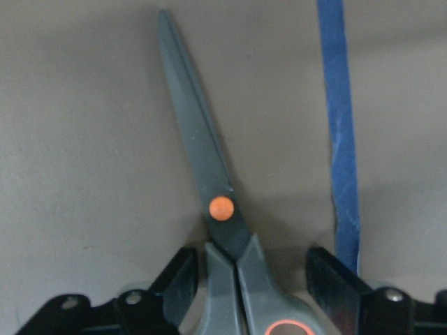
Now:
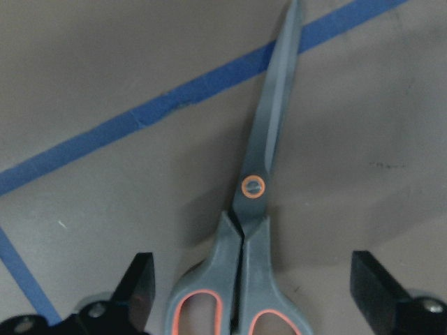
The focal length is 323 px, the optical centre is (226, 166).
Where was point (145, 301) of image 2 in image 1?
on the gripper
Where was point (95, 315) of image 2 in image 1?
on the gripper
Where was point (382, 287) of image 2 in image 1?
on the gripper
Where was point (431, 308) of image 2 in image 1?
on the gripper
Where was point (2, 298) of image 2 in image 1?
out of view
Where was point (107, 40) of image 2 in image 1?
out of view
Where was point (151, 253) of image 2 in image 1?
on the gripper
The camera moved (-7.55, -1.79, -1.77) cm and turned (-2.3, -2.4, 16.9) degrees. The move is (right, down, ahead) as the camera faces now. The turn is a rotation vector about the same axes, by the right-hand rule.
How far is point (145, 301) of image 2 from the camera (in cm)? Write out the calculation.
In image 1: it moves with the camera, so can't triangulate
Depth ≈ 13.3 cm
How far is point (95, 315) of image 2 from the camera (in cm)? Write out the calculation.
In image 1: it moves with the camera, so can't triangulate
Depth ≈ 9.9 cm
